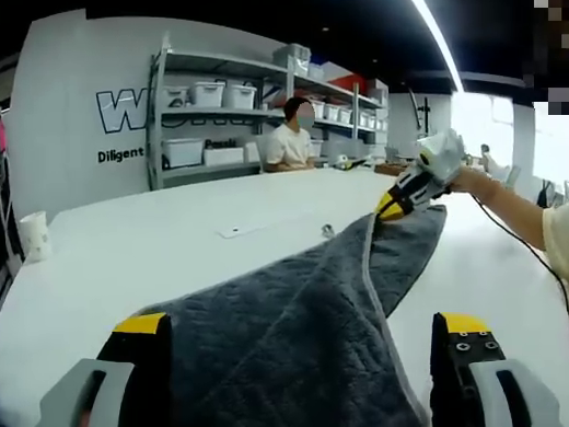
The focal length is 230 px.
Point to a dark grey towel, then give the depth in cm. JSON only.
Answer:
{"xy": [294, 358], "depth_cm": 15.4}

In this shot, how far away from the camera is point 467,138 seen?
4.244 m

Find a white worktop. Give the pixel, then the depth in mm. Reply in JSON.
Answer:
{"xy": [140, 238], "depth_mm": 394}

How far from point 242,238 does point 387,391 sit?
339 mm

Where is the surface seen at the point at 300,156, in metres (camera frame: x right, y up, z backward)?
(0.135, 0.500, -1.975)

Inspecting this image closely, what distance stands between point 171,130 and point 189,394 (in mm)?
2687

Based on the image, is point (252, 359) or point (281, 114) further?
point (281, 114)

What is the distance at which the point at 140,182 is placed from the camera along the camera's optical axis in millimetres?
2158

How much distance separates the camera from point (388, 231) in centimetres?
40.7

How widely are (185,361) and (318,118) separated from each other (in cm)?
331.2

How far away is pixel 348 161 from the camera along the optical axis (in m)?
1.461

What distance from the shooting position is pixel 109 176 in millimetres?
1900

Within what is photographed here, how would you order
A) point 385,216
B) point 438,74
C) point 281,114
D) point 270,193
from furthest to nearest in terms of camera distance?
point 438,74 > point 281,114 > point 270,193 > point 385,216

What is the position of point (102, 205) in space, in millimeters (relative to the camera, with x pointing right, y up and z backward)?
(-665, 31, -651)

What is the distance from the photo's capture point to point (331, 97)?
3960 mm

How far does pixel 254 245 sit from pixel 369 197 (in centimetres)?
48.3

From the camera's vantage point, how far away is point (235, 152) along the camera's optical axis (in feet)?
8.247

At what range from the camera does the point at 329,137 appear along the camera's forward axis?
13.625ft

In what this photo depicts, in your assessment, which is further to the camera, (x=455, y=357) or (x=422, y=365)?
(x=422, y=365)
